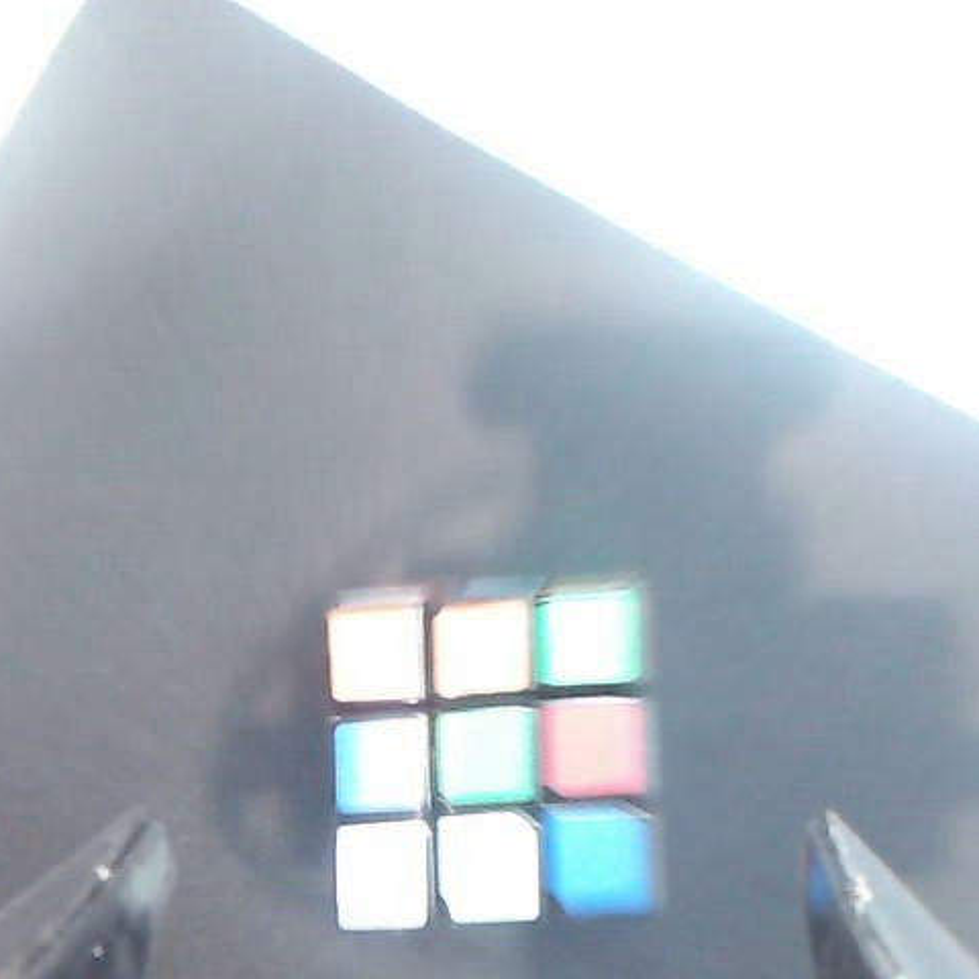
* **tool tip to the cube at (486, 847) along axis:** 4.7 cm
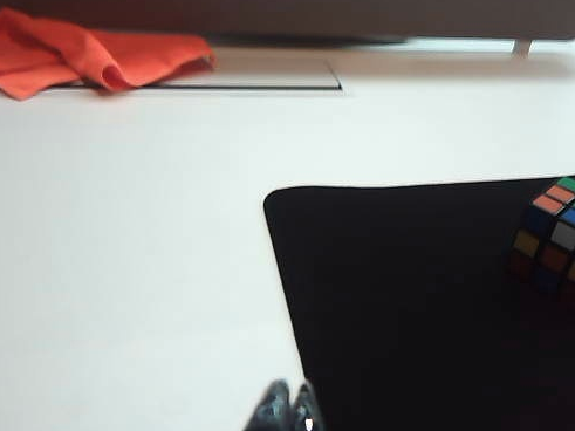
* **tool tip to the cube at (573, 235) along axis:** 21.1 cm
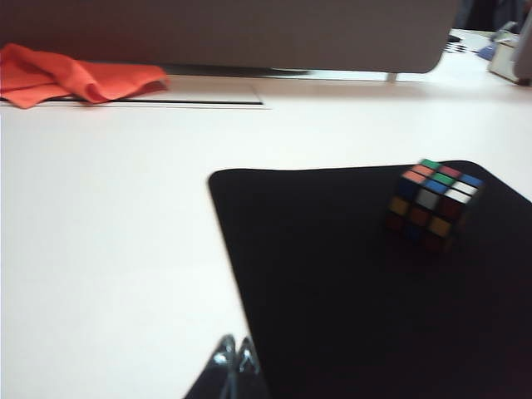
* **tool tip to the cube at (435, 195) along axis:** 21.7 cm
